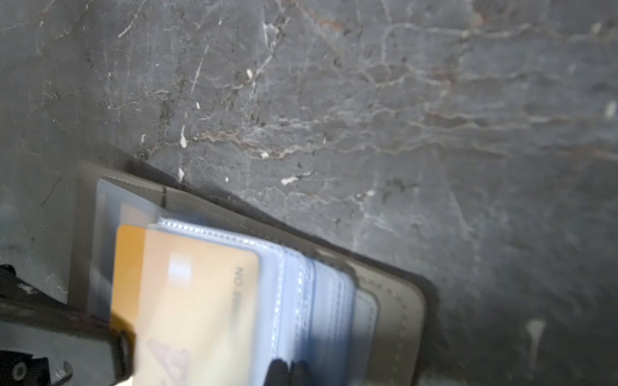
How far does the point at (230, 31) sit from the gold card located at (182, 341)?
Answer:
Approximately 98 millimeters.
How far does the point at (29, 52) sit from the point at (279, 182)?
Answer:
Approximately 224 millimeters.
How far does the point at (20, 137) sit from the point at (178, 259)?
Answer:
Approximately 208 millimeters.
How far does the point at (361, 65) sit from the point at (321, 29)?
Answer:
Approximately 16 millimeters.
Taking the point at (279, 182) as the reference, how far behind it is the point at (29, 52) in depth?
Answer:
I'd say 109 millimeters.
Which one's further back, the gold card located at (182, 341) or the point at (361, 65)?
Answer:
My answer is the gold card located at (182, 341).
Say the depth of the point at (20, 137).
Answer:
232 millimeters, roughly.
